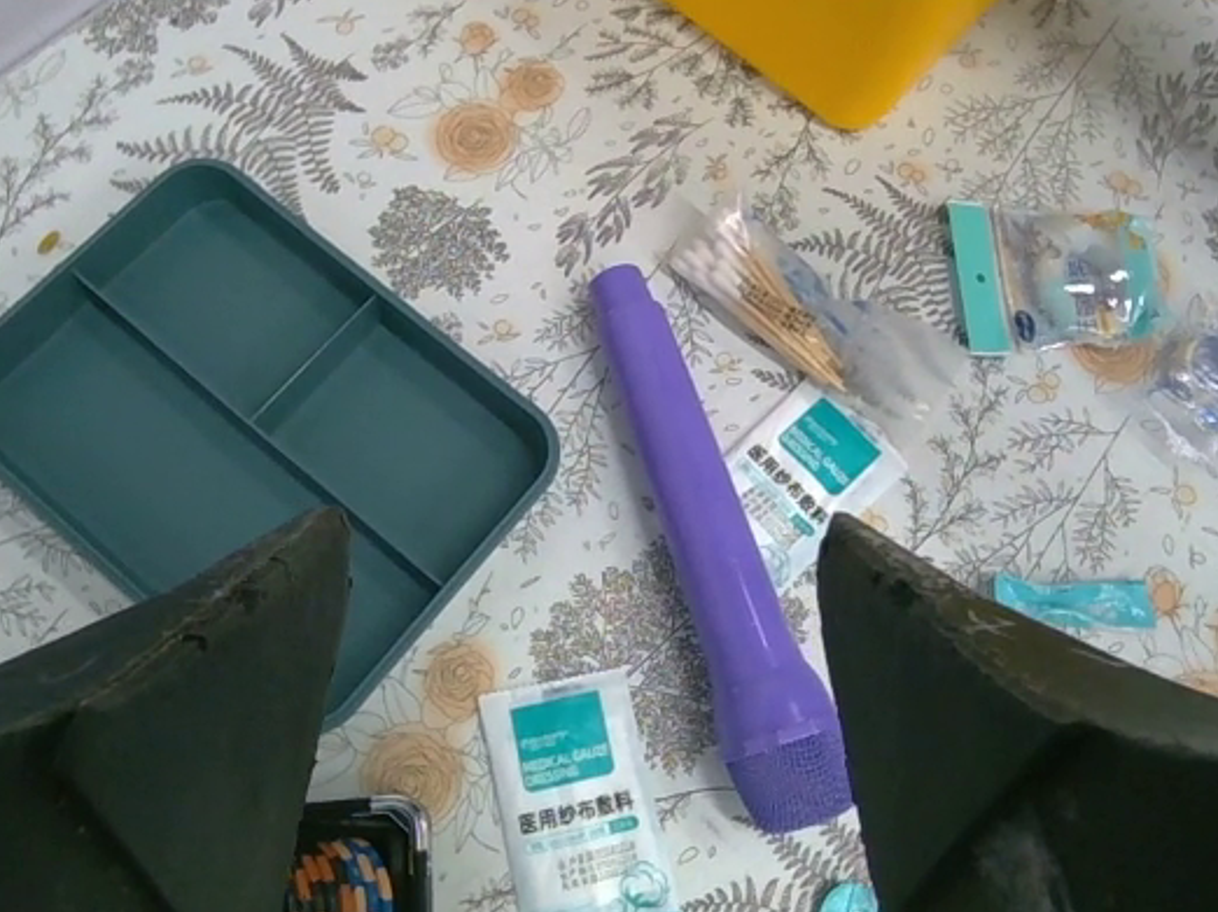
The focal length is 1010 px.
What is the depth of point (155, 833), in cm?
8.4
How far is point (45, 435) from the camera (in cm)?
41.8
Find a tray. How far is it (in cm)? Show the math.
Location: (208, 388)
Endpoints: (55, 272), (449, 596)
Span in the image = sqrt((449 - 55)^2 + (596 - 272)^2) = 510 px
Real span: about 21.5 cm
Depth = focal length * real span / span in the image = 1010 * 21.5 / 510 = 42.6 cm
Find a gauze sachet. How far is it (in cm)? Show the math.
Location: (579, 824)
Endpoints: (502, 831), (648, 802)
Span in the image = sqrt((648 - 502)^2 + (831 - 802)^2) = 149 px
Real span: about 5.7 cm
Depth = focal length * real span / span in the image = 1010 * 5.7 / 149 = 38.6 cm
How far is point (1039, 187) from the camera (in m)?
0.49
